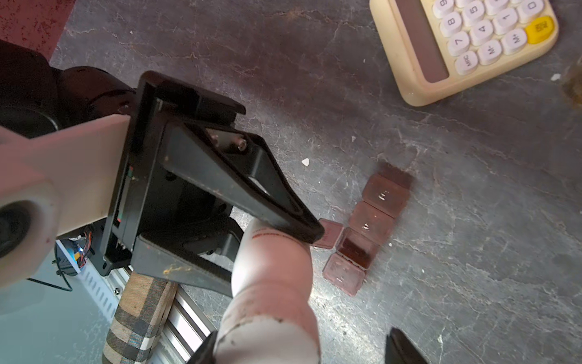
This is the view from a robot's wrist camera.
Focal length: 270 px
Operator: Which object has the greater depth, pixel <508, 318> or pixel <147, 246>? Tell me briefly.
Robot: Pixel <508, 318> is deeper.
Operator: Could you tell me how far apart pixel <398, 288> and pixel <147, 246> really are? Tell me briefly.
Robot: Approximately 24.0 cm.
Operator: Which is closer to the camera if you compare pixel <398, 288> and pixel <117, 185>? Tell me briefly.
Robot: Pixel <117, 185> sits closer.
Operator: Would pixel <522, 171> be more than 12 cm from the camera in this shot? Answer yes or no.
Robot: Yes
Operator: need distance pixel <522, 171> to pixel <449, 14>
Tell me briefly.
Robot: My estimate is 14.9 cm.
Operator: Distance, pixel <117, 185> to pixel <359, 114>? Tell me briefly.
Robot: About 23.8 cm apart.
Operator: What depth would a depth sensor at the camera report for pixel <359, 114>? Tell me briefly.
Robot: 30.1 cm from the camera.
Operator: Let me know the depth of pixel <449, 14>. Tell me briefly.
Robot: Depth: 24.9 cm.
